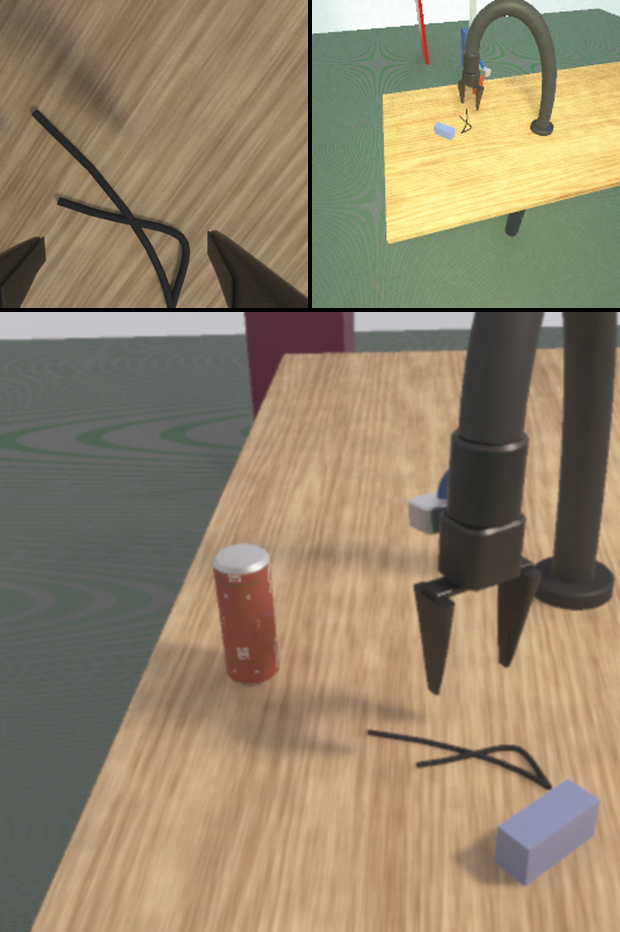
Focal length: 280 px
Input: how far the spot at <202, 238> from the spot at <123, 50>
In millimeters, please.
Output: 138
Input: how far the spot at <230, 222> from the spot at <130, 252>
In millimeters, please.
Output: 73
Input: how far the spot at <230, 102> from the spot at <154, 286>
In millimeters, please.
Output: 139
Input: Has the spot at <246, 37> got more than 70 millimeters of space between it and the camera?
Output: Yes.
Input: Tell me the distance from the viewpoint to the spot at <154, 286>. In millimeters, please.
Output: 204
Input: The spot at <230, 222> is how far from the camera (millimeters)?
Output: 197
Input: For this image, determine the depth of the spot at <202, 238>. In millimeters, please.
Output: 199
